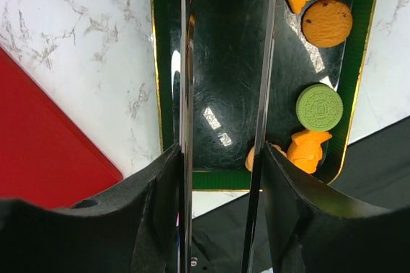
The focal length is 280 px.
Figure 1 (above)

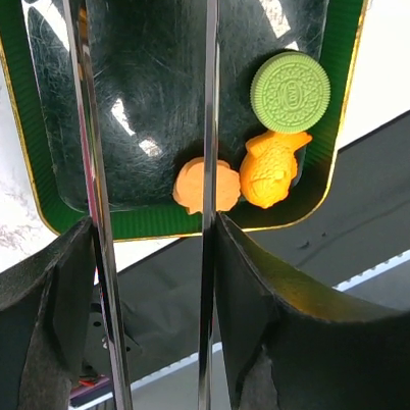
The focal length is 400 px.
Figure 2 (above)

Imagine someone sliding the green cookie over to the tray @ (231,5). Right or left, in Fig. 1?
left
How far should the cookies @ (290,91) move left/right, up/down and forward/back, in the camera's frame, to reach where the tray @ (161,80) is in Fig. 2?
7.2 centimeters left, 0.8 centimeters up, 0.6 centimeters forward
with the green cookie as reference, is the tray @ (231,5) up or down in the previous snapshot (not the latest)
up
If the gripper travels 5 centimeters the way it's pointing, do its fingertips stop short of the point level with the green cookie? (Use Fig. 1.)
yes
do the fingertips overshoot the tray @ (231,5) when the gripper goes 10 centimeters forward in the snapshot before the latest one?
no
